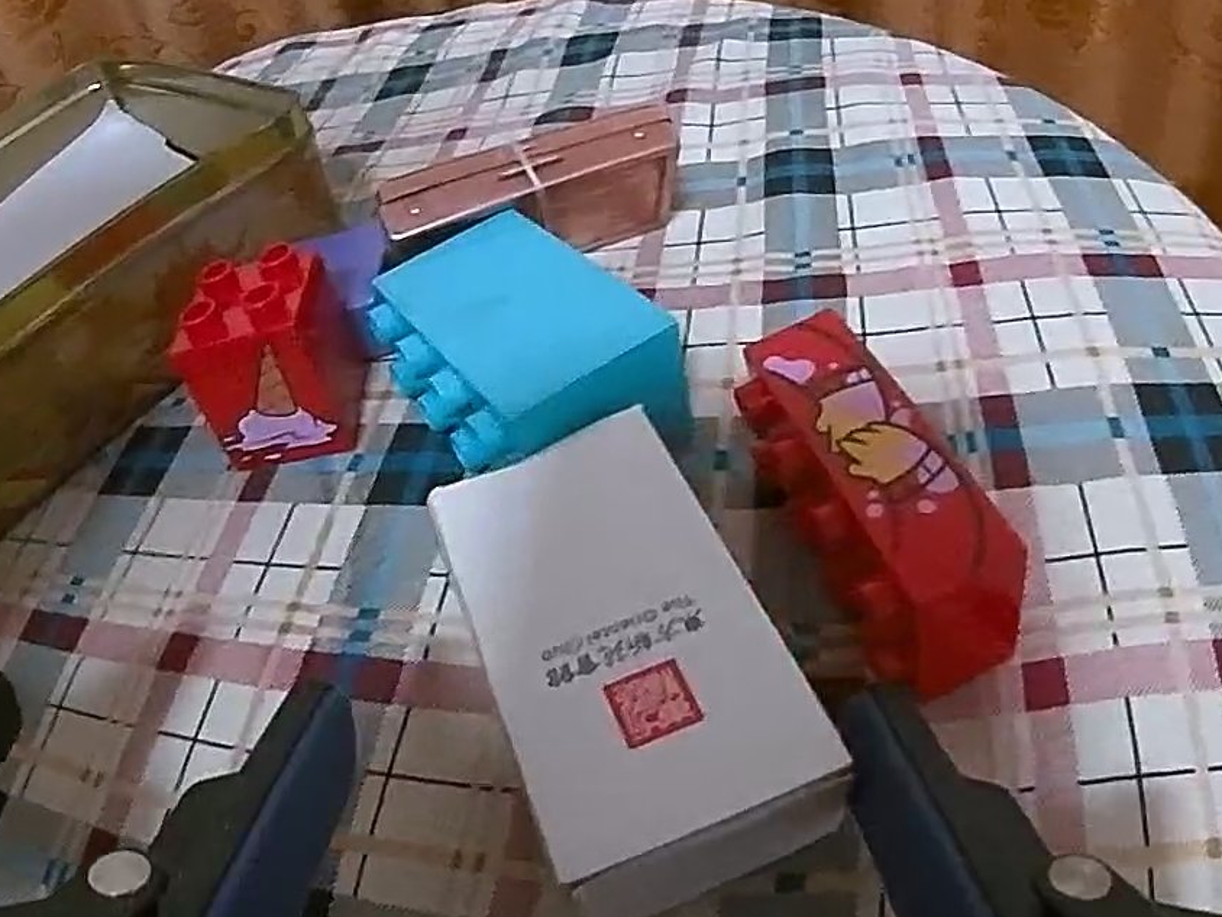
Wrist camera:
Would you mind estimating how wide the white box at pixel [675, 748] is in cm?
=> 3.9 cm
I'd like the distance from the camera to the white box at pixel [675, 748]. Give it in cm.
=> 11.0 cm
